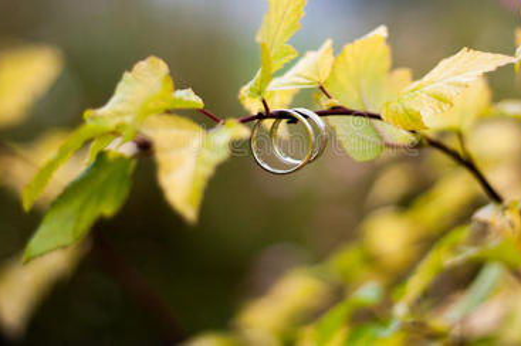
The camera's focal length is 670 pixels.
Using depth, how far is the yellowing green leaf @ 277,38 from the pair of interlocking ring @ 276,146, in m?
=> 0.036
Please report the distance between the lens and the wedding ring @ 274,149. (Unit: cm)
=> 21.9
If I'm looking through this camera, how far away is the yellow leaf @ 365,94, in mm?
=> 240
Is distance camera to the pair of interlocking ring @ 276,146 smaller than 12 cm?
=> No.
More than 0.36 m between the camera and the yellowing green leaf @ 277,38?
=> No.
